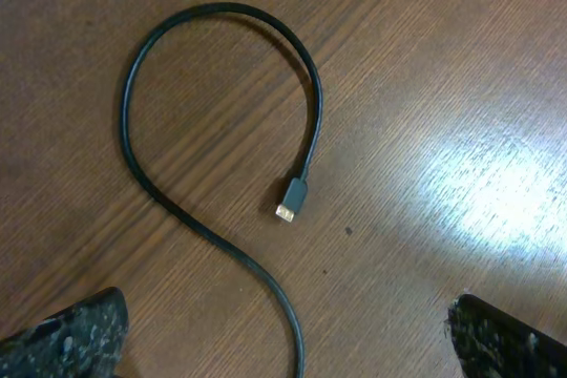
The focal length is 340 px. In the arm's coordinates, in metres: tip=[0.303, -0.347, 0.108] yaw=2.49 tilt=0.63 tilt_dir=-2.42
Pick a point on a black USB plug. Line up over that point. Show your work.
Black USB plug: pixel (297, 190)
Going straight down, the gripper lands at: (268, 274)
Offset right in the image ≈ 0.017 m
Offset up in the image ≈ 0.052 m
Image right, in the arm's axes = (cos(yaw), sin(yaw)) = (cos(2.49), sin(2.49)) = (-0.795, 0.606)
Image up, in the arm's axes = (-sin(yaw), cos(yaw)) = (-0.606, -0.795)
Move = offset right * image right + offset up * image up = 0.017 * (-0.795, 0.606) + 0.052 * (-0.606, -0.795) = (-0.045, -0.031) m
Target = tip + move = (0.303, -0.347) + (-0.045, -0.031) = (0.258, -0.378) m
Distance to move = sqrt((-0.045)^2 + (-0.031)^2) = 0.055 m
Already lined up (within 0.02 m)? 0.055 >= 0.02, so no
